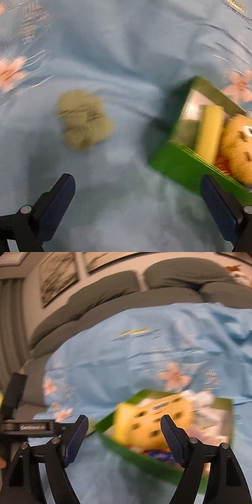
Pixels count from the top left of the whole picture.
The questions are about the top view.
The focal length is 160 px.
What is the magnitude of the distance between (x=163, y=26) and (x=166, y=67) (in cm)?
8.2

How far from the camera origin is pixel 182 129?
238 millimetres

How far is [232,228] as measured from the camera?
56mm

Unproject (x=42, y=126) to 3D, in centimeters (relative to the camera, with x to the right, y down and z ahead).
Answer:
(-12.1, 0.0, 21.6)

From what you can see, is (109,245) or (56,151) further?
(56,151)

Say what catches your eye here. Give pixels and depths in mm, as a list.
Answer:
- green cloth (83, 123): 218 mm
- green box (182, 169): 200 mm
- blue sheet (112, 36): 271 mm

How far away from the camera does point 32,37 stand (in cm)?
27.0

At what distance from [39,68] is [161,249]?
1.277ft

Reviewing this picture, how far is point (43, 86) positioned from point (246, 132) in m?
0.33

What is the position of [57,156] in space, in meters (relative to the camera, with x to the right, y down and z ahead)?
(-0.091, 0.040, 0.199)

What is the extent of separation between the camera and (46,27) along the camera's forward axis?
0.26 metres

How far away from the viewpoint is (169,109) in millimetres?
312

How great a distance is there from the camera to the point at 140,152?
0.24 m

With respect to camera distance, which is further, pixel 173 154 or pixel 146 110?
pixel 146 110

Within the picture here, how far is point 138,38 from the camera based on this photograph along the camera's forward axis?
0.881 ft

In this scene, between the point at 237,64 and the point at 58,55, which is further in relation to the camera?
the point at 58,55

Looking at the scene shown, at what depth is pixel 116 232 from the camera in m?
0.16

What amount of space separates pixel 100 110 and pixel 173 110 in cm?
15.0
